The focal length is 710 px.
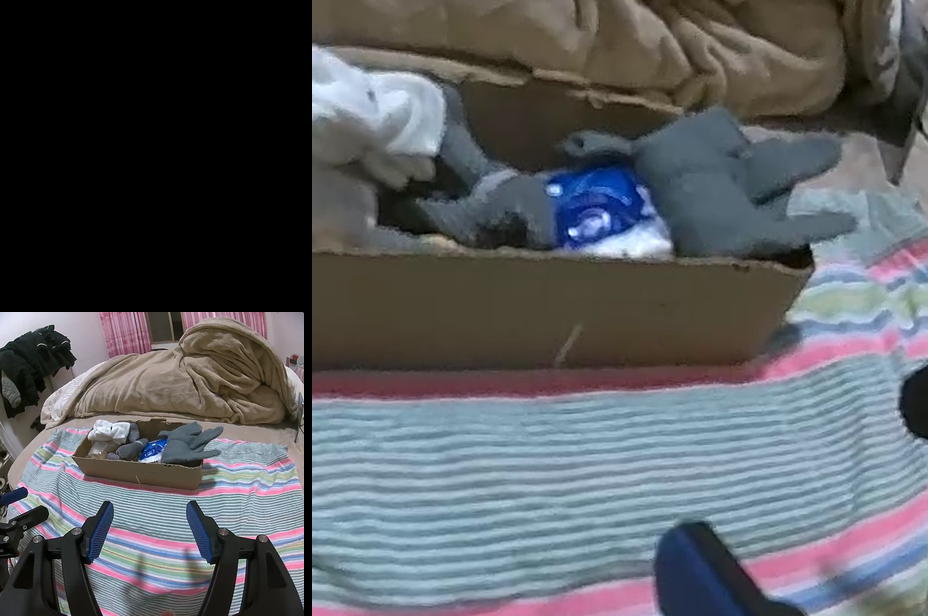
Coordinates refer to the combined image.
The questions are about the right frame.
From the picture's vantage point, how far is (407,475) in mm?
231

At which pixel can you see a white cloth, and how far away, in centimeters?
(340, 110), 24.3 centimeters

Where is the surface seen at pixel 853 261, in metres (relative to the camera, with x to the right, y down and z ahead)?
(0.173, -0.033, 0.496)

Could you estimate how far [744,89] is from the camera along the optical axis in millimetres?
648

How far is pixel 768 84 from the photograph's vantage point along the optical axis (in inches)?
25.98

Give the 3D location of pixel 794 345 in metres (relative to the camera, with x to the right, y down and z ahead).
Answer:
(0.094, 0.019, 0.366)

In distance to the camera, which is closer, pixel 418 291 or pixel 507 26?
pixel 418 291

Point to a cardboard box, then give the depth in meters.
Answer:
(496,310), 0.255 meters

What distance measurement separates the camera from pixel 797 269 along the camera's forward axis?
316mm

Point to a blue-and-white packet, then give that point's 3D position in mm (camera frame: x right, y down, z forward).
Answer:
[595, 206], at (-10, -45, 314)

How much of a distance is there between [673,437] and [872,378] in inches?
5.34

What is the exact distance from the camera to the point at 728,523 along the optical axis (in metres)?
0.28

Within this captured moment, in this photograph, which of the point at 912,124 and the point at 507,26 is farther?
the point at 912,124

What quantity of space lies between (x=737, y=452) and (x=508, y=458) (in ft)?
0.35

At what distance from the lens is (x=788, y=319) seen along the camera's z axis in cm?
37.8

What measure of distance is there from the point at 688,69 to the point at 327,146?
1.388ft

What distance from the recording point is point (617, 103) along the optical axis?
356 millimetres

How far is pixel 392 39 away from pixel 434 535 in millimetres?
402

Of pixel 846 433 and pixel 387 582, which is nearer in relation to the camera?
pixel 387 582

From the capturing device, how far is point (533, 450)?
259 millimetres
